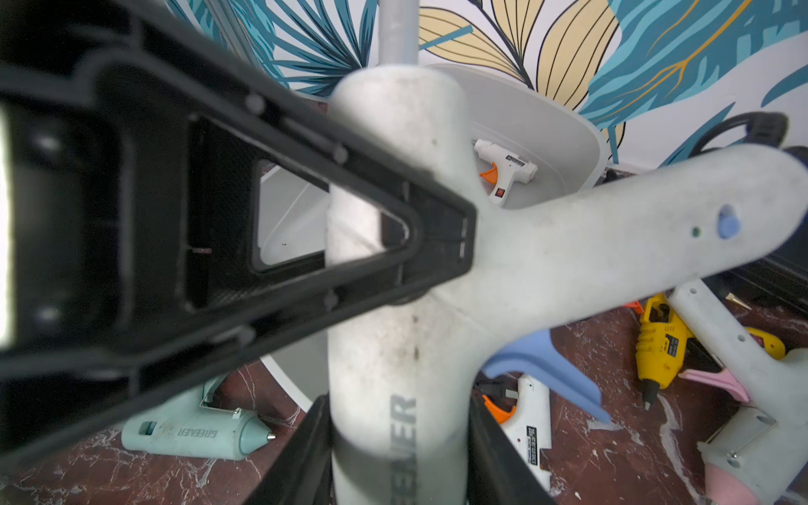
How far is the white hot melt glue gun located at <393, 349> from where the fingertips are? 3.7 centimetres
